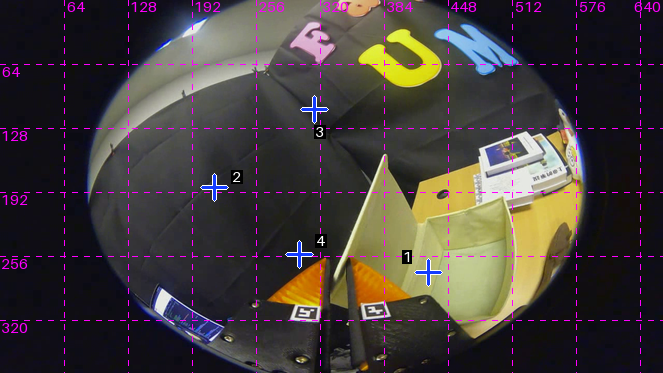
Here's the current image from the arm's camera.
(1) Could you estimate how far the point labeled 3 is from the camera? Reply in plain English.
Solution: From the look of it, the point labeled 3 is 0.870 m from the camera.
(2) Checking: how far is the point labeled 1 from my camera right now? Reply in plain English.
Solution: The point labeled 1 is at a depth of 0.311 m.
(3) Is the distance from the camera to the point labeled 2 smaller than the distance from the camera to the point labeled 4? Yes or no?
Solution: Yes.
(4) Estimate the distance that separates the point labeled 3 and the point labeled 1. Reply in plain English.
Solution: The point labeled 1 lies at a distance from the point labeled 3 of about 1.012 m.
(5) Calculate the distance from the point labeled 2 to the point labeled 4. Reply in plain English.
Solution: The segment joining the point labeled 2 and the point labeled 4 has a length of 0.464 m.
